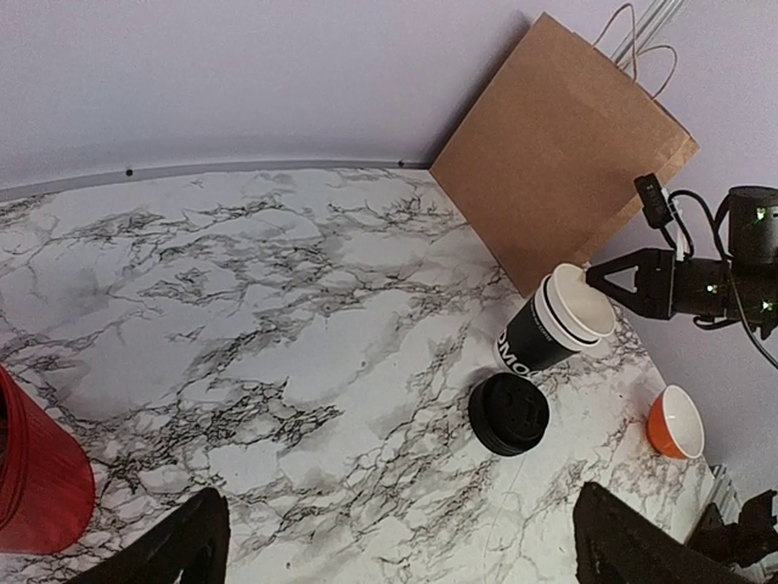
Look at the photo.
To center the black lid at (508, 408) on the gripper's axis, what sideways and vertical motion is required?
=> right: 112 mm / down: 178 mm
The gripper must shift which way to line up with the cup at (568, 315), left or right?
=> right
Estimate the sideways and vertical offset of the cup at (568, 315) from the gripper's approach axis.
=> right: 162 mm / down: 80 mm
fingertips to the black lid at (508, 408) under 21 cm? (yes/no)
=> no
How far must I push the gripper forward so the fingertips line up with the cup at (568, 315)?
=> 266 mm
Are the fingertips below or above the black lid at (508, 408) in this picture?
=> below
